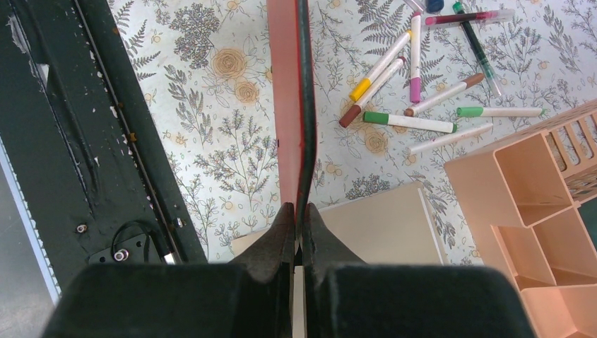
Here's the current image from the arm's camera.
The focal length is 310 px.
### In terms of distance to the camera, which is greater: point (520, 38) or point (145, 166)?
point (520, 38)

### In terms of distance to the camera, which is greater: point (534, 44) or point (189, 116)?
point (534, 44)

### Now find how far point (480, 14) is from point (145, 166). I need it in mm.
479 millimeters

